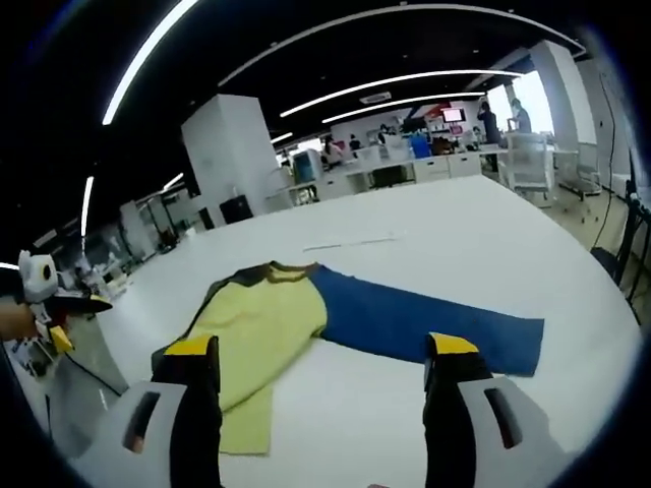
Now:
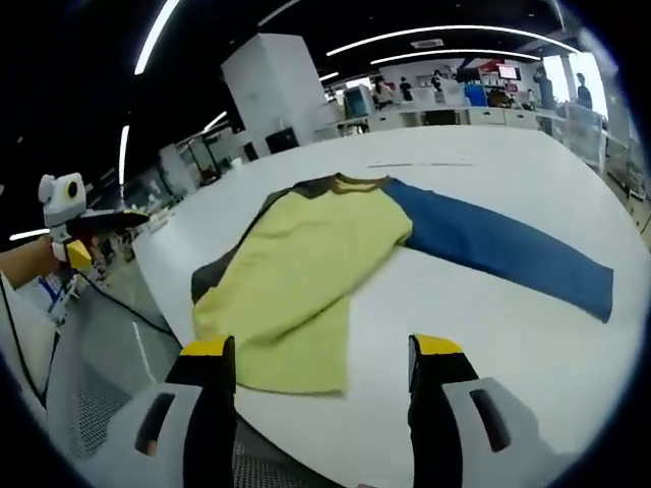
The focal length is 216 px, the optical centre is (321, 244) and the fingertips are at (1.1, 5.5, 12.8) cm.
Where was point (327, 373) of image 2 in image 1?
[255, 440]
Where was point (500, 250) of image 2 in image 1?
[410, 332]
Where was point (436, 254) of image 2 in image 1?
[347, 344]
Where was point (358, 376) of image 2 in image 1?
[280, 441]
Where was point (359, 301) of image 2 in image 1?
[281, 387]
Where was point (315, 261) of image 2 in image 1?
[248, 352]
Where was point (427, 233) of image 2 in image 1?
[340, 324]
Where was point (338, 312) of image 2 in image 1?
[263, 396]
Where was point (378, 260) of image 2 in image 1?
[297, 351]
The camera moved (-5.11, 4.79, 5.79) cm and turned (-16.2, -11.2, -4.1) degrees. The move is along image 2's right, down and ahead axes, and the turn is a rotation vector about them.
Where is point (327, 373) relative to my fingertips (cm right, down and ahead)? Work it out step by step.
In image 1: (255, 440)
Lens distortion: too large to triangulate
Depth ~ 15.5 cm
Right of the camera ~ 0.6 cm
Down from the camera ~ 10.6 cm
From the fingertips = (right, down, depth) - fingertips = (0.6, 10.6, 15.5) - (1.1, 5.5, 12.8) = (-0.5, 5.1, 2.7) cm
Between the fingers? no
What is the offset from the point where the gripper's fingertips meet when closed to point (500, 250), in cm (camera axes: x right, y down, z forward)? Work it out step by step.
In image 1: (410, 332)
Lens distortion: too large to triangulate
Depth ~ 18.3 cm
Right of the camera ~ 20.6 cm
Down from the camera ~ 0.7 cm
From the fingertips = (right, down, depth) - fingertips = (20.6, 0.7, 18.3) - (1.1, 5.5, 12.8) = (19.5, -4.8, 5.5) cm
Between the fingers? no
